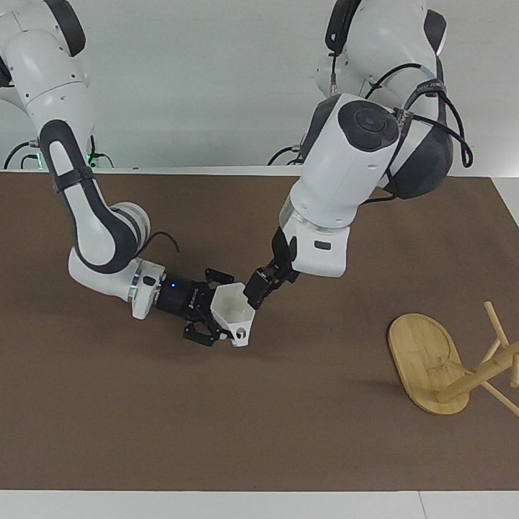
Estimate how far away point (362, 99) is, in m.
0.488
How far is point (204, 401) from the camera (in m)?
0.876
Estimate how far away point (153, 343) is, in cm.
94.3
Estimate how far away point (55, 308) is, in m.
0.989
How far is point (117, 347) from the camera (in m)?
0.939
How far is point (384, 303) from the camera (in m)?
1.009
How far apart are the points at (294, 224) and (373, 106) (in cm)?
16.0
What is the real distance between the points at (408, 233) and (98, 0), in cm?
120.0
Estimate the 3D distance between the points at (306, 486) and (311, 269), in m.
0.465
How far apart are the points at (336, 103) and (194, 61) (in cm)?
121.3
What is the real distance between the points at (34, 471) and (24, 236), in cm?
55.5
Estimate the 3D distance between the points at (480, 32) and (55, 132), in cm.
163.8
